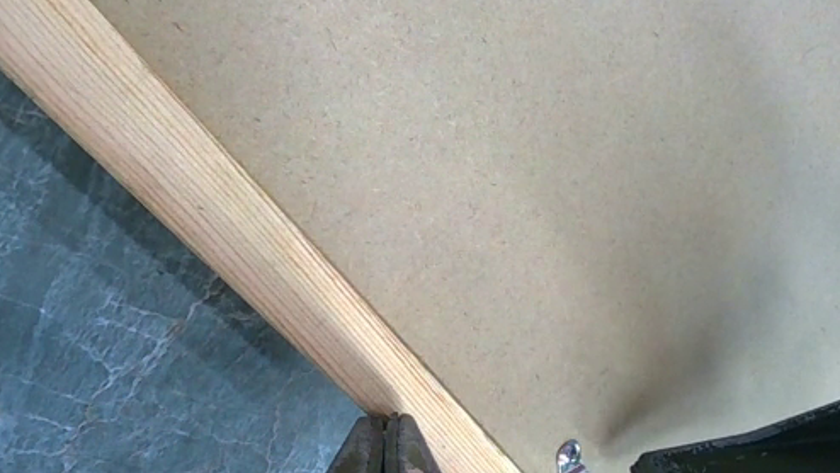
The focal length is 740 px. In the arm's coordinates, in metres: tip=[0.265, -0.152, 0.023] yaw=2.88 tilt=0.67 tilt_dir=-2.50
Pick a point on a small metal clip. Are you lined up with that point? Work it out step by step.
Small metal clip: pixel (573, 472)
Going straight down, the gripper lands at: (346, 394)
Gap right in the image ≈ 0.062 m
Gap up in the image ≈ -0.033 m
Image right, in the arm's axes = (cos(yaw), sin(yaw)) = (cos(2.88), sin(2.88)) = (-0.966, 0.259)
Image up, in the arm's axes = (-sin(yaw), cos(yaw)) = (-0.259, -0.966)
Move = gap right × image right + gap up × image up = 0.062 × (-0.966, 0.259) + (-0.033) × (-0.259, -0.966) = (-0.051, 0.048) m
New position = tip + move = (0.265, -0.152) + (-0.051, 0.048) = (0.214, -0.104) m
Length of the move = √((-0.051)² + 0.048²) = 0.070 m
Lined up (within 0.02 m)? 0.070 ≥ 0.02, so no
